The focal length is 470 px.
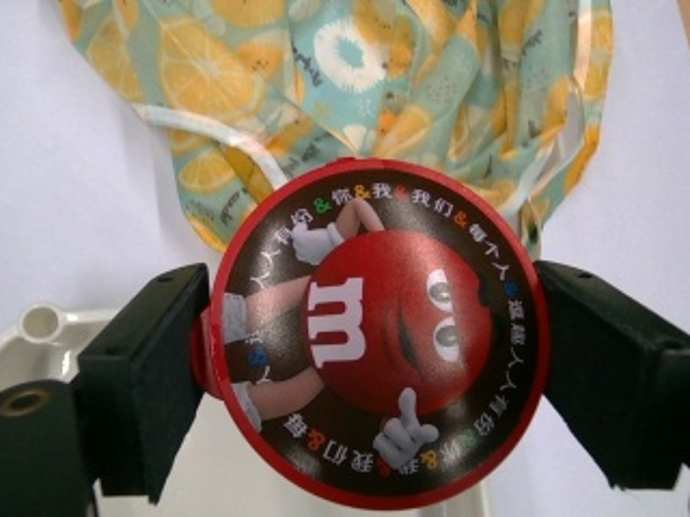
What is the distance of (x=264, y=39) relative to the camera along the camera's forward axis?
0.784 feet

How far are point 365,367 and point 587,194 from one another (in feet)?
0.930

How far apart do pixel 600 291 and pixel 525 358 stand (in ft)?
0.058

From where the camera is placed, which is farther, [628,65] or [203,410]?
[628,65]

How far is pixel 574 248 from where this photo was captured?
11.90 inches

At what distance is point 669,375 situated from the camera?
0.066 m

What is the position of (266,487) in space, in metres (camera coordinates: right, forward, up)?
(-0.039, 0.227, -0.112)

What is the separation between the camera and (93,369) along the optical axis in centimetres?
6.2

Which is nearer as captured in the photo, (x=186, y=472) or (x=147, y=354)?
(x=147, y=354)

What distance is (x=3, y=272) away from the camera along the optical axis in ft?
0.693

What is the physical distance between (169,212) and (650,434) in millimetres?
220

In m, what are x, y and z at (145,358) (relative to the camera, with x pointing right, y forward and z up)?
(-0.029, 0.066, -0.014)

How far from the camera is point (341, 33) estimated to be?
0.902ft

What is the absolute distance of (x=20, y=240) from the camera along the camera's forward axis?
216 mm

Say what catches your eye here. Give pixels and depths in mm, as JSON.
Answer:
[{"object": "citrus-print bag", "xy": [359, 74], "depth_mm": 273}, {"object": "red candy tin", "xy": [380, 343], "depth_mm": 83}]

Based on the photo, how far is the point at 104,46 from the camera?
23.2 centimetres

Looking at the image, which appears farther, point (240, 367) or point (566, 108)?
point (566, 108)

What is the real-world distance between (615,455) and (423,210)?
0.050 meters
